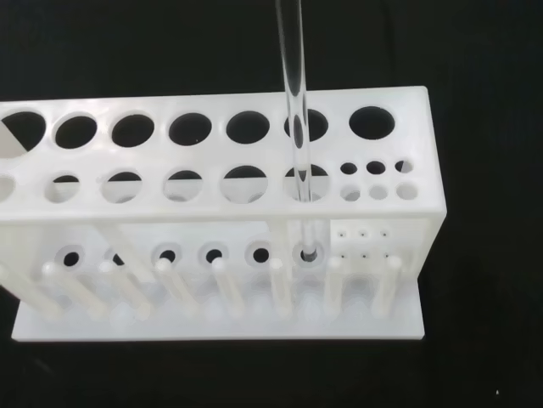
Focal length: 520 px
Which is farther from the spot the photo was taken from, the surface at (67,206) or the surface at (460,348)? the surface at (460,348)
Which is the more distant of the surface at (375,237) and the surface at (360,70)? the surface at (360,70)
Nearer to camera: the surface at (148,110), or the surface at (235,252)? the surface at (148,110)
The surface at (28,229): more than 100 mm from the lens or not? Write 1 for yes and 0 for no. 1
